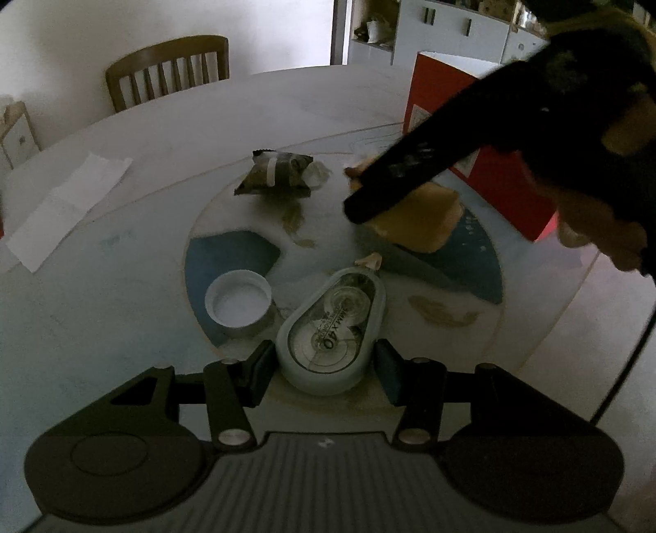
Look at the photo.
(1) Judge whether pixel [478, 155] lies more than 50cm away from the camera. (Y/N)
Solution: N
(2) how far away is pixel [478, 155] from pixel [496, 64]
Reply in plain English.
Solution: distance from pixel [496, 64] to pixel [478, 155] is roughly 21.4cm
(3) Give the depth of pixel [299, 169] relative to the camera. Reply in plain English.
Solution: Pixel [299, 169] has a depth from the camera of 24.9cm.
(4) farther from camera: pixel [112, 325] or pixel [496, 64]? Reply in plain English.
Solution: Out of pixel [112, 325] and pixel [496, 64], the one further from the camera is pixel [496, 64].
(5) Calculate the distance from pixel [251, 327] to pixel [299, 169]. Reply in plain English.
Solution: The Euclidean distance from pixel [251, 327] to pixel [299, 169] measures 14.5cm.
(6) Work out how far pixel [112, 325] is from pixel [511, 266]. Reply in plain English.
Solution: Taking depth into account, pixel [112, 325] and pixel [511, 266] are 30.7cm apart.
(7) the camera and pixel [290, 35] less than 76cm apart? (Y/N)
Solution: N
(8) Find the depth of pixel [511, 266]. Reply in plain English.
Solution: The range from the camera to pixel [511, 266] is 22.2cm.
